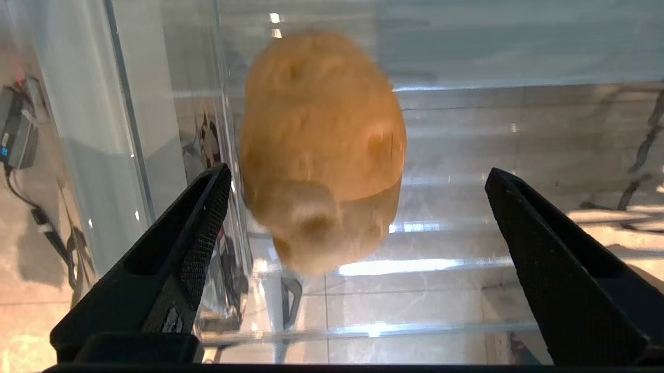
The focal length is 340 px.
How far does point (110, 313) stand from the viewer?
6.5cm

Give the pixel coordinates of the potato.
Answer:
[321, 151]

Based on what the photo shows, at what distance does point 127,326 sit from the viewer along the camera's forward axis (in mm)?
62

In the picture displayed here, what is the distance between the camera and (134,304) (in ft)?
0.217
